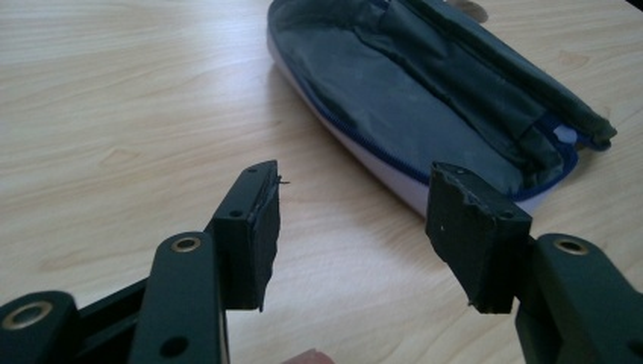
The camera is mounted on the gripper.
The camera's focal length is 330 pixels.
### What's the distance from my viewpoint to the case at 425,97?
About 25.4 cm from the camera.

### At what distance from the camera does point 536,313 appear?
About 6.8 cm.

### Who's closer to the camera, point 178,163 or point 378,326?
Point 378,326 is closest.

